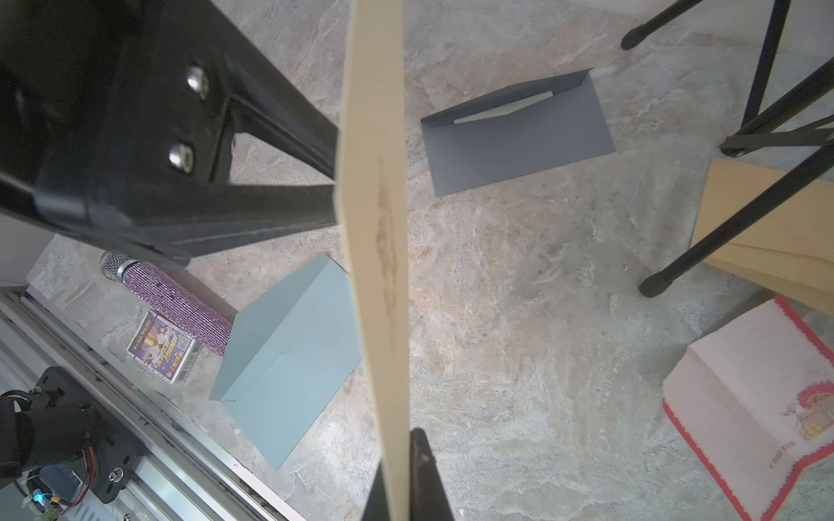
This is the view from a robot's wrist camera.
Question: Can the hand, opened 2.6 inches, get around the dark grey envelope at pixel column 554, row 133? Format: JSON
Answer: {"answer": false}

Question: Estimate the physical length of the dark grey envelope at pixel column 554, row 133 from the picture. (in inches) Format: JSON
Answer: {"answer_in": 8.9}

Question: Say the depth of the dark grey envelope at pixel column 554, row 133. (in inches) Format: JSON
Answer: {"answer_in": 14.8}

